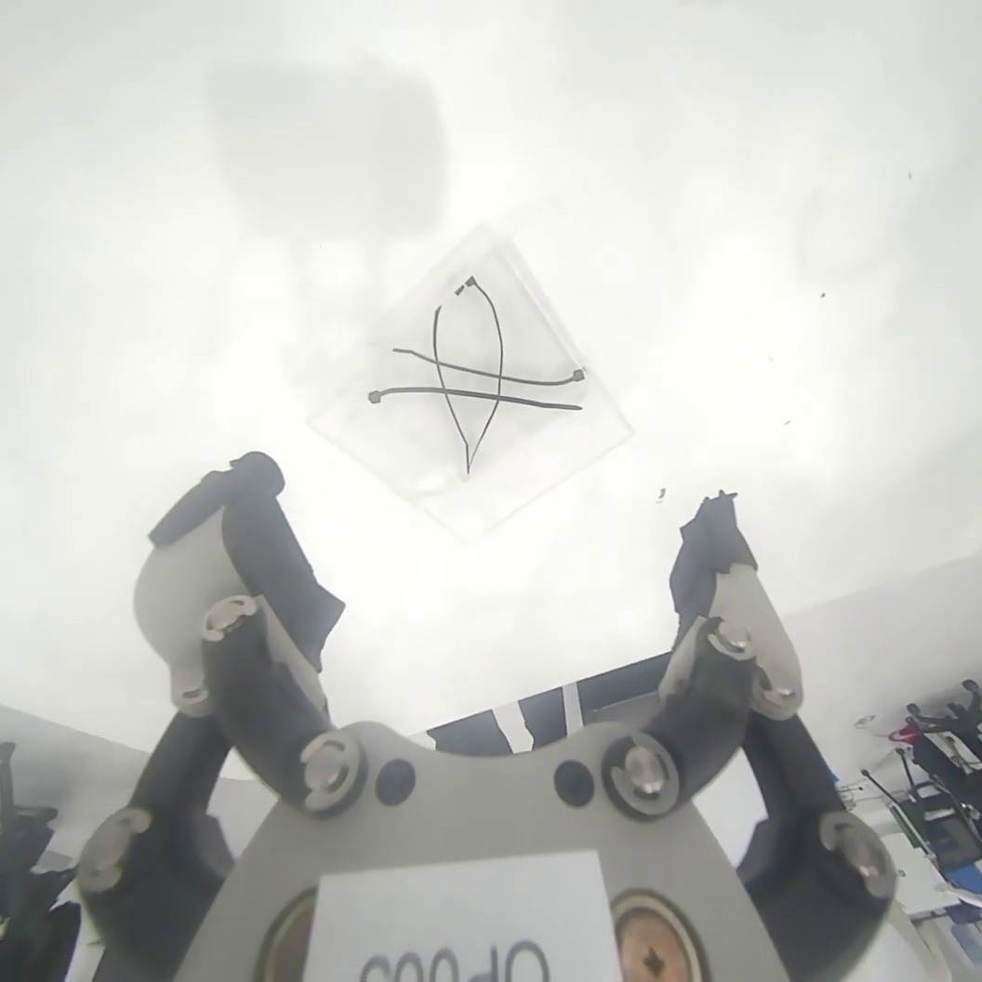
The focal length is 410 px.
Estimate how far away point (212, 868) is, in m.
0.07
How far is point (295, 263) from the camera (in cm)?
15.6
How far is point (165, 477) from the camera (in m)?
0.20
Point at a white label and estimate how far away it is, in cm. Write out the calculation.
Location: (524, 919)
Edge pixels: (314, 916), (610, 916)
Size in the image = 610 - 314 = 296 px
Real size ≈ 3.4 cm
Distance = focal length × real size / size in the image = 410 × 3.4 / 296 = 4.7 cm
